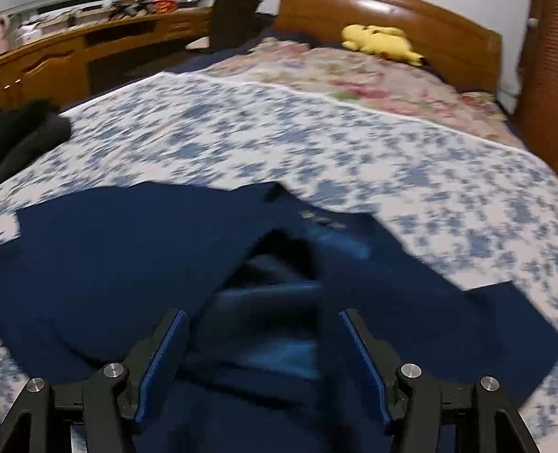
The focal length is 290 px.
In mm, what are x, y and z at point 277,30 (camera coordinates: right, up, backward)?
(2, 1236, -1536)

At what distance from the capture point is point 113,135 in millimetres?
497

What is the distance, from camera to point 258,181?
0.412m

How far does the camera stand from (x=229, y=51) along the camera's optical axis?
1249mm

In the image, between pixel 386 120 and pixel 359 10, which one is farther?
pixel 359 10

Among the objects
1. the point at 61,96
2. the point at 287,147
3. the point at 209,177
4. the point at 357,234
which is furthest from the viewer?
the point at 61,96

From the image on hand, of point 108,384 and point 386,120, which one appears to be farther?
point 386,120

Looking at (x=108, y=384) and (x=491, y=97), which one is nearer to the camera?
(x=108, y=384)

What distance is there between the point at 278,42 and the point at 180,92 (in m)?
1.032

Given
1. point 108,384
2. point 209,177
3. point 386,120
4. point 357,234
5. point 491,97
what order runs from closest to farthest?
point 108,384
point 357,234
point 209,177
point 386,120
point 491,97

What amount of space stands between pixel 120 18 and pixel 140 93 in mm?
1120

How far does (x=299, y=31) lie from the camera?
152.9 centimetres

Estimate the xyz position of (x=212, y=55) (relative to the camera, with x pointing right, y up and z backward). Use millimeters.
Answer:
(-293, 789, -1149)

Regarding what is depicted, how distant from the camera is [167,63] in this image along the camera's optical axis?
1354 mm

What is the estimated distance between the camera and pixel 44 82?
819 millimetres

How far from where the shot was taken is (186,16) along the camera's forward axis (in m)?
1.432

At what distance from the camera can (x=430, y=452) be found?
0.153ft

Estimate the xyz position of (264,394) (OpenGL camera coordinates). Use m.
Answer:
(-0.009, -0.114, -0.175)

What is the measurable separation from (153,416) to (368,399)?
0.067 m

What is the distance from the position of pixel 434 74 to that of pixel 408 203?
4.471 feet

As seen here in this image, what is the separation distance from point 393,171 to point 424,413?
0.474m

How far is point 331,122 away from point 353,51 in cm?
112.1

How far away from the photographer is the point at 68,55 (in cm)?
87.1
